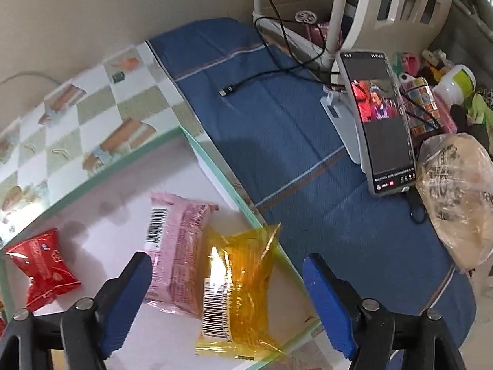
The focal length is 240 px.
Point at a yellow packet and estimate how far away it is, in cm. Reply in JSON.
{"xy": [241, 300], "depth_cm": 15.3}
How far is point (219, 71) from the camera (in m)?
0.33
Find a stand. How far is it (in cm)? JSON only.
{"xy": [344, 127], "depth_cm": 26.8}
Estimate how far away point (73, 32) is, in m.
0.30
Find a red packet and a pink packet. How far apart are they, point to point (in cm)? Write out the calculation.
Red packet: at (42, 272), depth ≈ 17.6 cm
Pink packet: at (178, 247), depth ≈ 18.2 cm
Offset across the image ≈ 14.6 cm
Depth offset = 18.2 - 17.6 = 0.6 cm
Distance = √(offset across the image² + depth offset²) = √(14.6² + 0.6²) = 14.6 cm
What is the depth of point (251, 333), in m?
0.14
